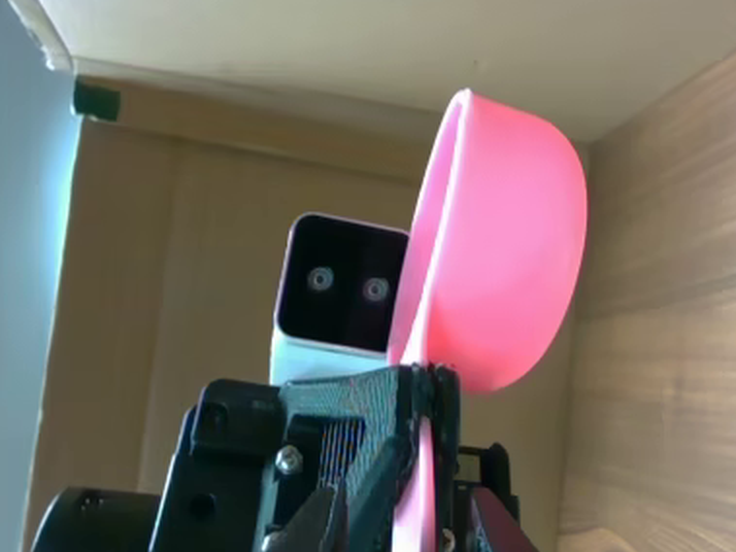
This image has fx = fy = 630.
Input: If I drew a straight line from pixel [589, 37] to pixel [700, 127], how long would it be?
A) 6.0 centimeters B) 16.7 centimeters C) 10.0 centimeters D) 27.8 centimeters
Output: B
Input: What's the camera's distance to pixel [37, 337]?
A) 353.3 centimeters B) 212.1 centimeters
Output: B
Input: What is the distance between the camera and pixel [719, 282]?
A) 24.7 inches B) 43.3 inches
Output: A
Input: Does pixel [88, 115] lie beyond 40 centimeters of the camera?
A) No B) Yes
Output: B
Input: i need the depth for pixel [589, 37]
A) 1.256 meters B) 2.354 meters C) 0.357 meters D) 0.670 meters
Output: D
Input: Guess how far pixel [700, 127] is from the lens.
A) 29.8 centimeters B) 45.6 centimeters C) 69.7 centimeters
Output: C
